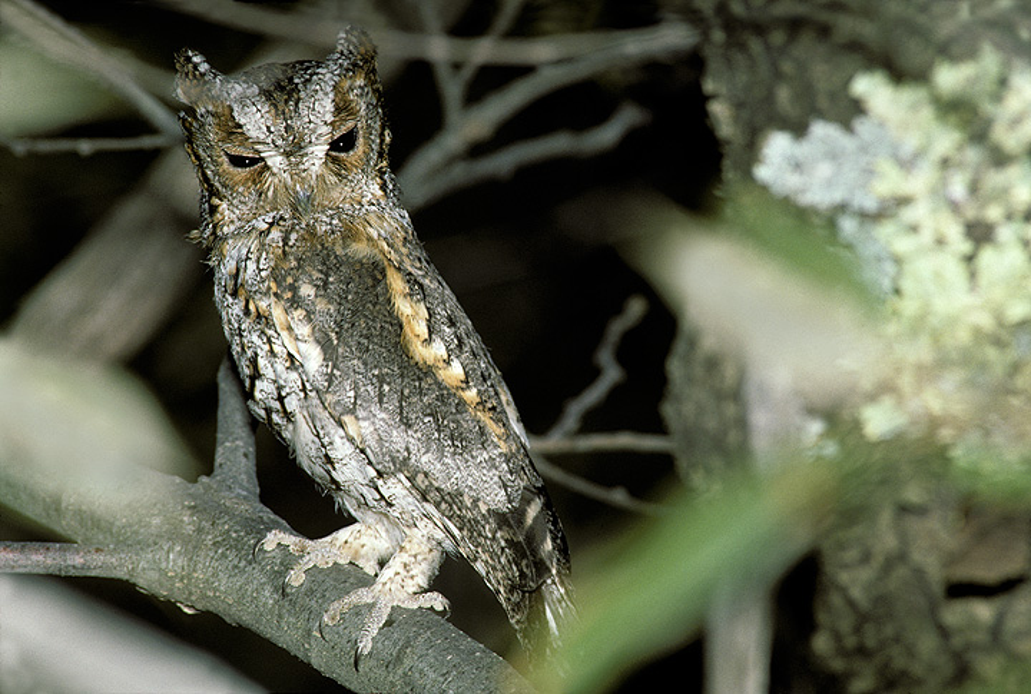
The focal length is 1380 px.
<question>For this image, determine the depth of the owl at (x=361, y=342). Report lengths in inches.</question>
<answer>12 inches</answer>
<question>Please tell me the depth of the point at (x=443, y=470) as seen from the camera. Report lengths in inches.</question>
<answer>12 inches</answer>
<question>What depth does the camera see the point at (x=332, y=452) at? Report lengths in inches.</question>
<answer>13 inches</answer>
